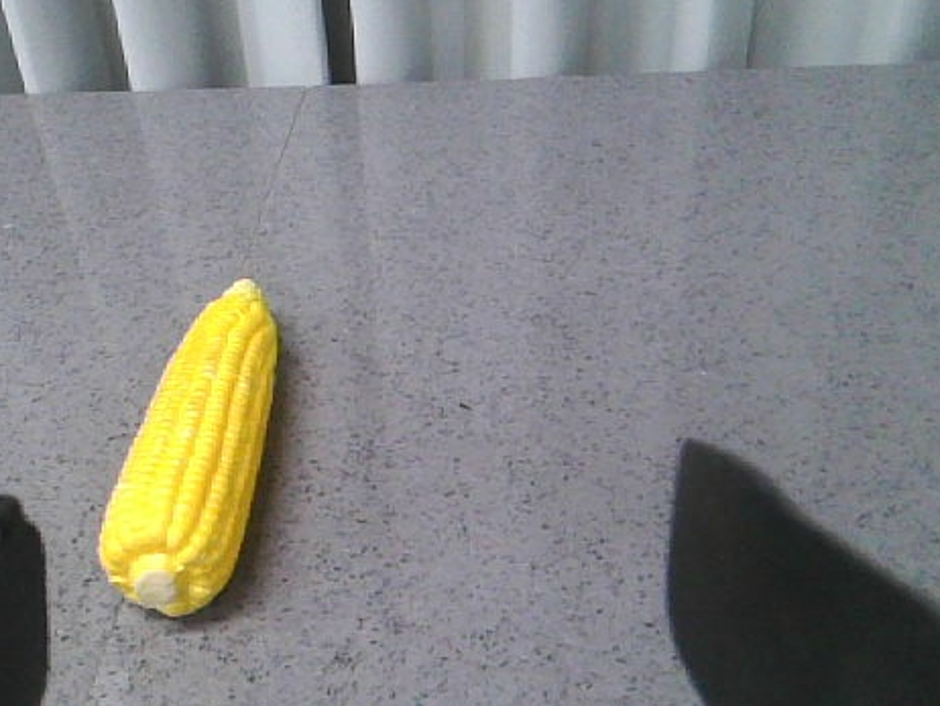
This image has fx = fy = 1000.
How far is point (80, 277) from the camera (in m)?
0.553
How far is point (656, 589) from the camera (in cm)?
35.3
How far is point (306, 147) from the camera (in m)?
0.665
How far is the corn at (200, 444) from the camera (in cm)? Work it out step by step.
Physical size ~ 4.9 cm
Edge pixels: (140, 425), (262, 465)
Size in pixels = sqrt((262 - 140)**2 + (465 - 425)**2) = 128 px
Depth = focal length * physical size / size in pixels = 1000 * 4.9 / 128 = 38.3 cm
